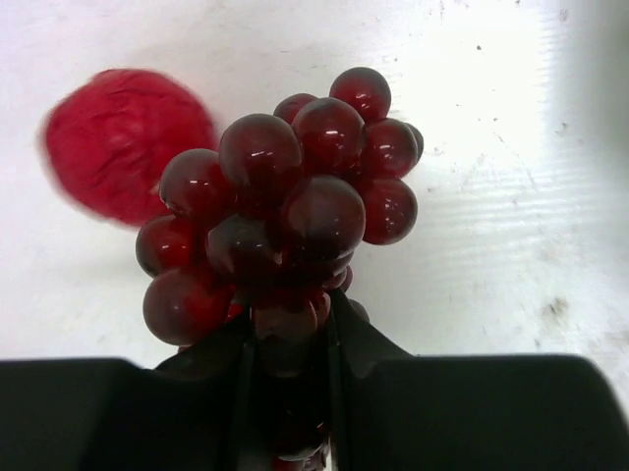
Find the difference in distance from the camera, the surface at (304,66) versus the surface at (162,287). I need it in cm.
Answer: The surface at (304,66) sits 8.6 cm further back.
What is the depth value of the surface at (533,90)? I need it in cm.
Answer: Depth: 16.4 cm.
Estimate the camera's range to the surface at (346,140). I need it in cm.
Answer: 10.3 cm from the camera.
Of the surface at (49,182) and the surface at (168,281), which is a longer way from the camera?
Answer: The surface at (49,182) is further away.
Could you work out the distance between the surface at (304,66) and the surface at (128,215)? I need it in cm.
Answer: Straight line: 10.4 cm.
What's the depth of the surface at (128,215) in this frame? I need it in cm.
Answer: Depth: 15.6 cm.
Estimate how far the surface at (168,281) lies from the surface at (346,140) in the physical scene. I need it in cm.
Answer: Looks like 5.9 cm.
